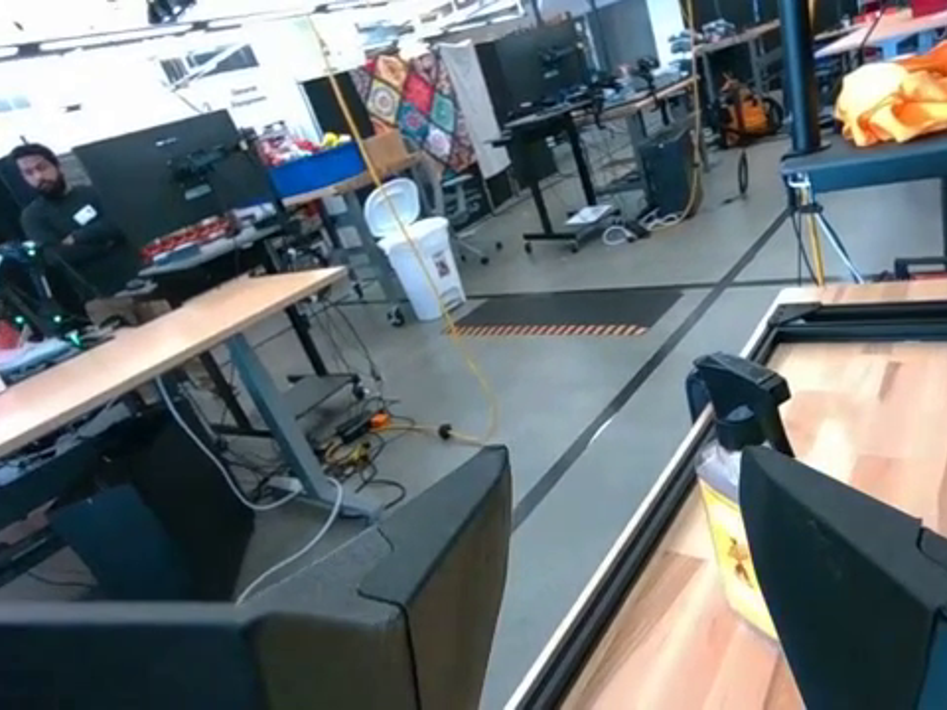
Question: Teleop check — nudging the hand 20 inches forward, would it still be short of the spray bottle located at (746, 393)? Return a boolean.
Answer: false

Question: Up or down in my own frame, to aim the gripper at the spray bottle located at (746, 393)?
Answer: Move down.

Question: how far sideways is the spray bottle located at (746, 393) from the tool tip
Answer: About 3.6 inches right.

